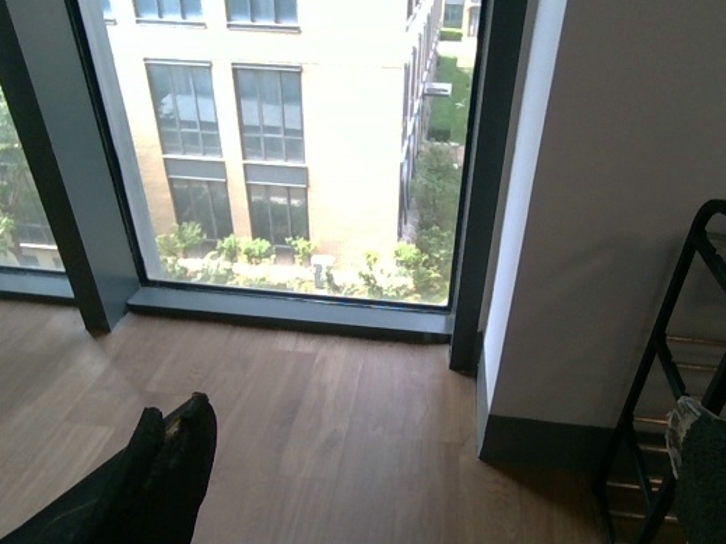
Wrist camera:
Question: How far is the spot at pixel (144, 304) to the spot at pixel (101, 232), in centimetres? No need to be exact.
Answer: About 18 centimetres, straight-line.

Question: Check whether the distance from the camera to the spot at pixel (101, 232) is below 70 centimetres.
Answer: no

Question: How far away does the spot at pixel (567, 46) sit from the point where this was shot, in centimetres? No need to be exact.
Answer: 53 centimetres, roughly.

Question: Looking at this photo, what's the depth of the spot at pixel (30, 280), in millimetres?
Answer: I'd say 1360 millimetres.

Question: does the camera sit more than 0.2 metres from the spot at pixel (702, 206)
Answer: yes

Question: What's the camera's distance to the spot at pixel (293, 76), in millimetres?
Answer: 1009 millimetres or so.

